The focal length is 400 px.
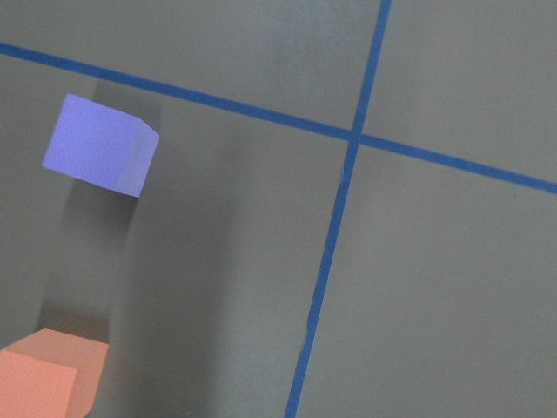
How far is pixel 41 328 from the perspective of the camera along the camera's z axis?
0.371m

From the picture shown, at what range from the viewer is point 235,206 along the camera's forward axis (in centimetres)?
38.1

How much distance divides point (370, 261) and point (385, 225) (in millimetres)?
37

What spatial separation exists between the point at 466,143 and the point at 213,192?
0.816 feet

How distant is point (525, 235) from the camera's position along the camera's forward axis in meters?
0.390

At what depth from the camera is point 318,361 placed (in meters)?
0.379

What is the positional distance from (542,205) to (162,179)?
36.9cm

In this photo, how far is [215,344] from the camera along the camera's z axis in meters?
0.376

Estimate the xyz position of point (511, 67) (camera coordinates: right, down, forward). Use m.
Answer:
(0.229, -0.138, 0.393)

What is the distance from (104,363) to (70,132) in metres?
0.211

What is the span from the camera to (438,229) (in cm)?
38.7

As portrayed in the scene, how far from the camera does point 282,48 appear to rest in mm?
386

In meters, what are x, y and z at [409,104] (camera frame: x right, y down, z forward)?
(0.127, -0.099, 0.389)

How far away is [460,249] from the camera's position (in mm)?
387

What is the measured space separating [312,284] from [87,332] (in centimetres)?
21.4

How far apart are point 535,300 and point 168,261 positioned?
0.355 meters

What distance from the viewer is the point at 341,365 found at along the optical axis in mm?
379

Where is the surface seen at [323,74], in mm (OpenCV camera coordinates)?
(43, -128, 387)
